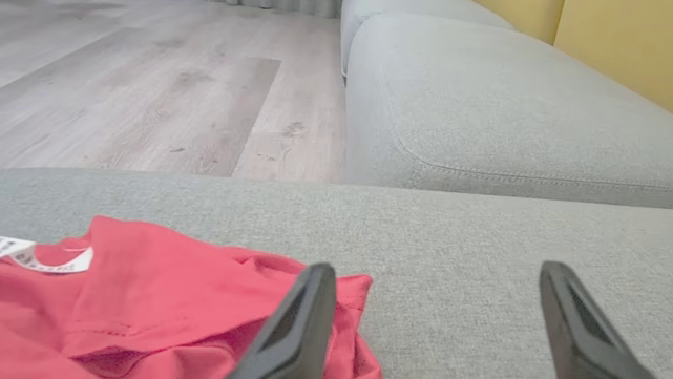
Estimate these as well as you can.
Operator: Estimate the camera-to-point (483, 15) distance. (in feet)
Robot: 5.8
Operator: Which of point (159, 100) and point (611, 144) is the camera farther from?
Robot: point (159, 100)
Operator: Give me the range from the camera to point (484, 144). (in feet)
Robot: 2.0
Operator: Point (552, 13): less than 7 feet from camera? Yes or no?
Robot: yes
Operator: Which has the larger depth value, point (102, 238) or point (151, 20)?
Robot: point (151, 20)
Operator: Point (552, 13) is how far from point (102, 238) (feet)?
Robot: 5.4
